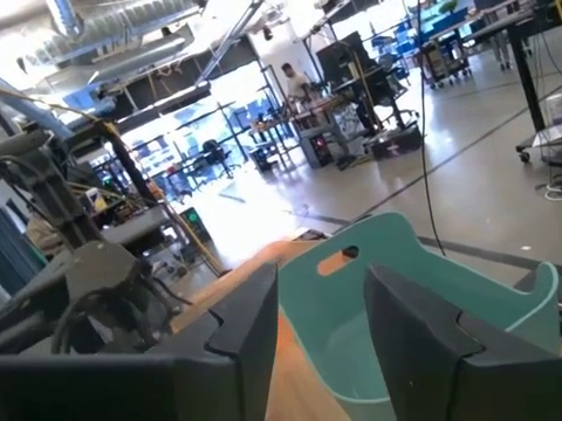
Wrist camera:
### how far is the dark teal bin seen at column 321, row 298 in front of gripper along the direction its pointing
roughly 319 mm

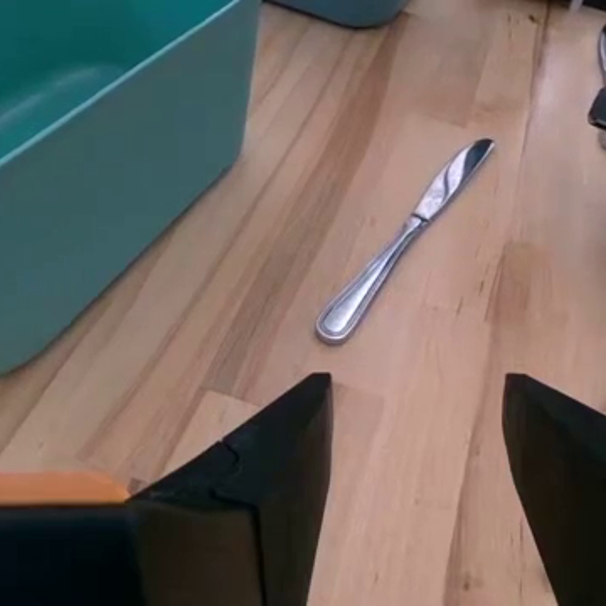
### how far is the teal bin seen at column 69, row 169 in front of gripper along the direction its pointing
roughly 118 mm

